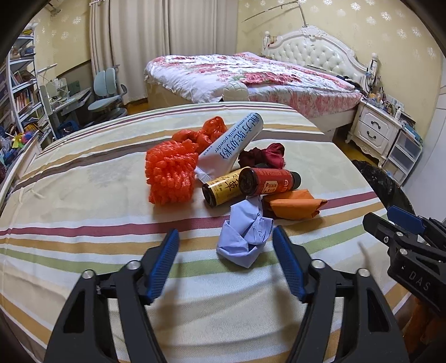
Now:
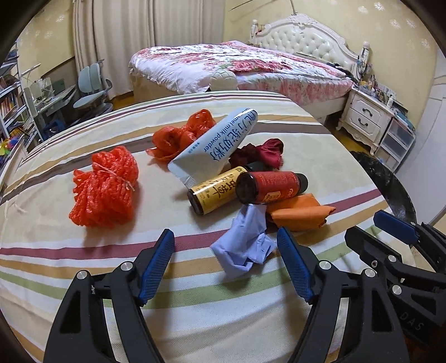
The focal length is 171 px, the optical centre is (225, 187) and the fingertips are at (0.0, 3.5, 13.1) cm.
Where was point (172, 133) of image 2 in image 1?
[190, 135]
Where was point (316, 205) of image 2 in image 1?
[310, 198]
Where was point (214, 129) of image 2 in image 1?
[225, 133]
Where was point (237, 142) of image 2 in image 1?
[242, 143]
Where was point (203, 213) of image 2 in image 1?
[215, 203]
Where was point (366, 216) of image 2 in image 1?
[360, 214]
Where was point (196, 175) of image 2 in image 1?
[210, 172]
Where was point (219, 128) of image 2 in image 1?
[228, 132]
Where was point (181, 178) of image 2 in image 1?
[198, 174]
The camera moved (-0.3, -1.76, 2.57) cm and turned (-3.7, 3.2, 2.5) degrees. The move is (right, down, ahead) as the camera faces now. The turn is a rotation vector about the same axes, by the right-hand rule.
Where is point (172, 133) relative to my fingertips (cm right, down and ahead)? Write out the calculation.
Same point in image 1: (190, 135)
Lens distortion: small
Without the rotation = (190, 135) rotated by (3.7, -3.2, -2.5) degrees = (176, 124)
Parallax in y = 124 - 133 = -9 px, too small to triangulate
Estimated depth ≈ 16.3 cm
Right of the camera ≈ -5.4 cm
Down from the camera ≈ -5.6 cm
From the fingertips = (right, down, depth) - fingertips = (-5.4, -5.6, 16.3) - (0.0, 3.5, 13.1) = (-5.4, -9.1, 3.2) cm
Between the fingers? no
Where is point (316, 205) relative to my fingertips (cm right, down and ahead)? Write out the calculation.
Same point in image 1: (310, 198)
Lens distortion: noticeable, but triangulation still works here
Without the rotation = (310, 198) rotated by (3.7, -3.2, -2.5) degrees = (298, 183)
Parallax in y = 183 - 205 = -22 px
Pixels from centre = 183 - 187 = -4 px
Depth = (focal length × move down - pixels from centre × move ahead) / parallax = (171 × (-1.76) - (-4) × 2.57) / (-22) = (-300.96 - (-10.28)) / (-22) = -290.68 / (-22) = 13.2 cm
Right of the camera ≈ 7.8 cm
Down from the camera ≈ 1.5 cm
From the fingertips = (right, down, depth) - fingertips = (7.8, 1.5, 13.2) - (0.0, 3.5, 13.1) = (7.8, -2.0, 0.1) cm
Between the fingers? no
